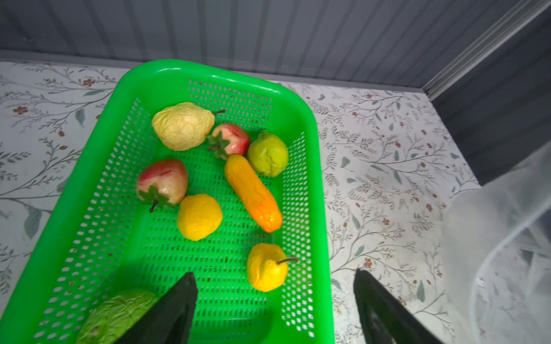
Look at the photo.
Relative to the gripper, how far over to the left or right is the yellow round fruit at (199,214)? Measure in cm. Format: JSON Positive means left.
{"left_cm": 9.1}

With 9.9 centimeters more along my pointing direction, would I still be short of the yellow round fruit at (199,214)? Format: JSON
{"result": true}

